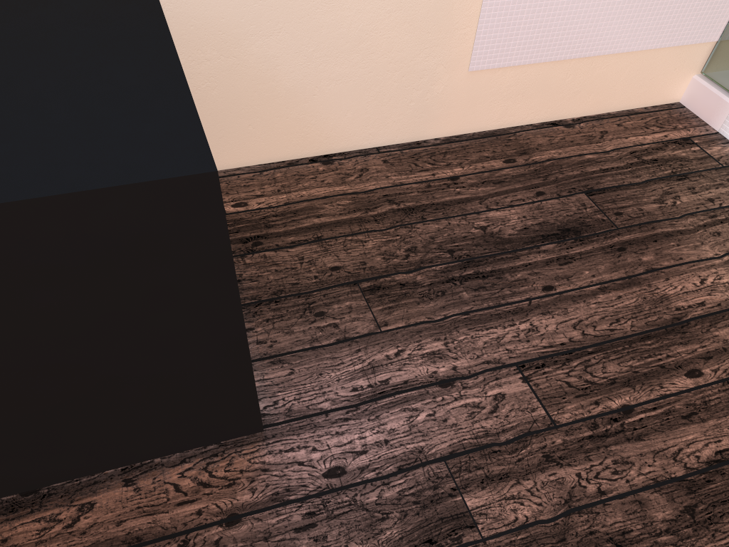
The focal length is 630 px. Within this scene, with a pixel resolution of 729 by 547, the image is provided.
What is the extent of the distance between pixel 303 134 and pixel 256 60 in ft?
1.08

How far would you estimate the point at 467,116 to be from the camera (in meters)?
2.37

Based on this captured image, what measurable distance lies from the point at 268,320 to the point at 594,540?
0.97 m

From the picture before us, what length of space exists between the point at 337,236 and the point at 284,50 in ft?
1.93

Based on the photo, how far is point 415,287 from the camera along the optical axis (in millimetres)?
1848

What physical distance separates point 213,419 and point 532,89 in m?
1.74

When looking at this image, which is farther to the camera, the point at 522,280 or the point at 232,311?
the point at 522,280

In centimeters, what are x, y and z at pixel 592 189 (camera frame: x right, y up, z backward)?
(80, 39, -222)

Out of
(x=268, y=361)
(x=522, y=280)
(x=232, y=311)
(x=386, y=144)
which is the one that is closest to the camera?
(x=232, y=311)

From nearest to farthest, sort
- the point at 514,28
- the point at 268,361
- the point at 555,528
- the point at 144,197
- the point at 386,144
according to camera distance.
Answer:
the point at 144,197
the point at 555,528
the point at 268,361
the point at 514,28
the point at 386,144

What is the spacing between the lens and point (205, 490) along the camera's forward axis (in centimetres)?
141

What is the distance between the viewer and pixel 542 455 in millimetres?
1501

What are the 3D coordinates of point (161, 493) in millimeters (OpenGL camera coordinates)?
(-448, -432, -1397)

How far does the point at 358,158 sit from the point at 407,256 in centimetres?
54

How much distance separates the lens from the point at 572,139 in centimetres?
244

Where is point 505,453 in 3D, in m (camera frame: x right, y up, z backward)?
(0.33, -0.37, -1.50)

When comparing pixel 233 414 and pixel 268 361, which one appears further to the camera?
pixel 268 361

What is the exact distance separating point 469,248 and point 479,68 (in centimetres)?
70

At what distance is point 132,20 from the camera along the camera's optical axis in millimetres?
1165

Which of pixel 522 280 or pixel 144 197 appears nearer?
pixel 144 197

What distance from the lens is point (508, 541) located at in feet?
4.49

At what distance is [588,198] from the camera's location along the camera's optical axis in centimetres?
218

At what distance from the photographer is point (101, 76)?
1.02m
